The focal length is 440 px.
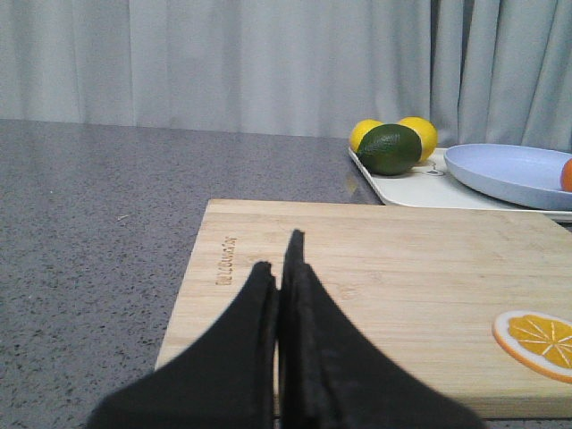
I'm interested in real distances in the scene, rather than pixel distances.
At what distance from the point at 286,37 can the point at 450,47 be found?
0.276 metres

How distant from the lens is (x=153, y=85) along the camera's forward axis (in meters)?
0.734

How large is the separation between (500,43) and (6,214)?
0.770 metres

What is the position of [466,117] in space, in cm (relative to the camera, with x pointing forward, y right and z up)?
(79.3, 32.4, 13.9)

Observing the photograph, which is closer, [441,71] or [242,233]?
[242,233]

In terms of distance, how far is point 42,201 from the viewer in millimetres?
426

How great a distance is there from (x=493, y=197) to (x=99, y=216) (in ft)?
1.408

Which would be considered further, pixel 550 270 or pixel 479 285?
pixel 550 270

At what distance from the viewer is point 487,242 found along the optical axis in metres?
0.360

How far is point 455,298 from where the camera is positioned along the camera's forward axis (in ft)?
0.911

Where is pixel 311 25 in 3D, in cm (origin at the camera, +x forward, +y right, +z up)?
(71.9, 4.0, 27.6)

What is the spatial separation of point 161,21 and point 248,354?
721 mm

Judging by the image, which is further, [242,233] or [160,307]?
[242,233]

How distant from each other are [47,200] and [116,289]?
19.1 centimetres

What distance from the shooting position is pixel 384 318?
25.3 centimetres

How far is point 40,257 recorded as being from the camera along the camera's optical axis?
32.5 cm

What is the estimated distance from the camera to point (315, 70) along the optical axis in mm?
747

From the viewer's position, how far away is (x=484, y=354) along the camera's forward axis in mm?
229

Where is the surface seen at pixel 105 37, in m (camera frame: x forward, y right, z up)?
(0.703, -0.289, 0.249)

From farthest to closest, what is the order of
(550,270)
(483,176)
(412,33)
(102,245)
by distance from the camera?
(412,33), (483,176), (102,245), (550,270)

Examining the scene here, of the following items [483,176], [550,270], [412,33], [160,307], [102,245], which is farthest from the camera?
[412,33]

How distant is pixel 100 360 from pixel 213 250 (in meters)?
0.107

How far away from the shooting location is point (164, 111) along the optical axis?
75.2 cm
